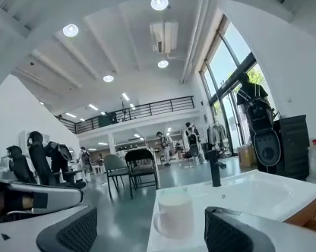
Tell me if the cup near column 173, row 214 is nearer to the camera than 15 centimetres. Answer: No
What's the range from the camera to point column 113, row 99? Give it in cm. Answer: Point column 113, row 99 sits about 691.2 centimetres away.
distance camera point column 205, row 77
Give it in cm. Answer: Around 550.4 centimetres.
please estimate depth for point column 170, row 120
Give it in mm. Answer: 6322 millimetres from the camera.
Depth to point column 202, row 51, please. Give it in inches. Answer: Looks like 174.4 inches.
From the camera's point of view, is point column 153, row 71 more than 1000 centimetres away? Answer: No
